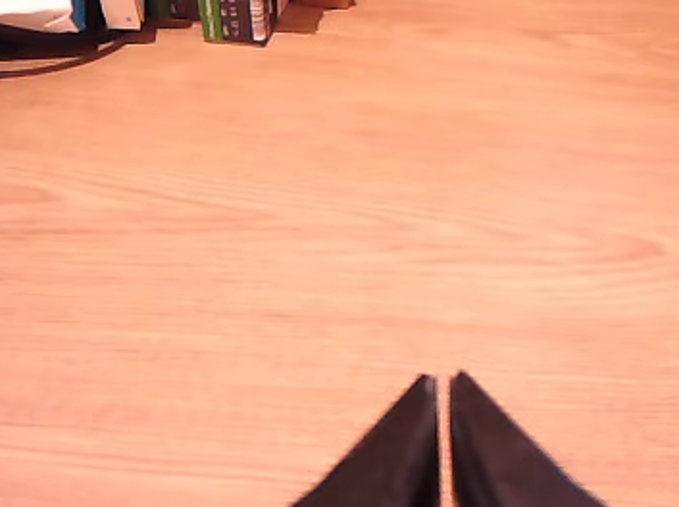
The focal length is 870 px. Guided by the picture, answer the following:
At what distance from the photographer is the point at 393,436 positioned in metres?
0.109

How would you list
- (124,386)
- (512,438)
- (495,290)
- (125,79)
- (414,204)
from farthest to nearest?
(125,79) > (414,204) > (495,290) > (124,386) > (512,438)

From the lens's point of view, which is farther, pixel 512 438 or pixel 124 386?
pixel 124 386

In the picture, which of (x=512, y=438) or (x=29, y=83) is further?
(x=29, y=83)

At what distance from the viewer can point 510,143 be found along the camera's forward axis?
373 mm

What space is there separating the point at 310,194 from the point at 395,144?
0.050 m

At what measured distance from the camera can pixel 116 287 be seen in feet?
1.023

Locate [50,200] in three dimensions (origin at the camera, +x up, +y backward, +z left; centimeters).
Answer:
(2.1, -34.9, 11.1)

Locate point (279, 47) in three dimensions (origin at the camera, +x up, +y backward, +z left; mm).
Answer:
(105, -440, 30)

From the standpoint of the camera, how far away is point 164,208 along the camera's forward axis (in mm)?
343

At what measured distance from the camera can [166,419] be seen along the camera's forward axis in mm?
268

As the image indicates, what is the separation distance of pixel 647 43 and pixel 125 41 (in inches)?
10.50

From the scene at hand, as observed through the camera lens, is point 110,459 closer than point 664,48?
Yes

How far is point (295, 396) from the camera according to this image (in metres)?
0.272

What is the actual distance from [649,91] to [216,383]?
25.2 cm

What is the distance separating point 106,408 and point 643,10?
35.6 cm

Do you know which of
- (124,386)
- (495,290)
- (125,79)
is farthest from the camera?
(125,79)

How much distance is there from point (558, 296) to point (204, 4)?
9.30 inches

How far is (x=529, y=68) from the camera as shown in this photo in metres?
0.421

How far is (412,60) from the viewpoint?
42.8 cm

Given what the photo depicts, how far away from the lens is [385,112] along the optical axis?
1.286 feet

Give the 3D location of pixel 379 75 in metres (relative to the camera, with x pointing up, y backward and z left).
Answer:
(0.086, -0.416, -0.019)

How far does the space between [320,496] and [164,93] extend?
339mm
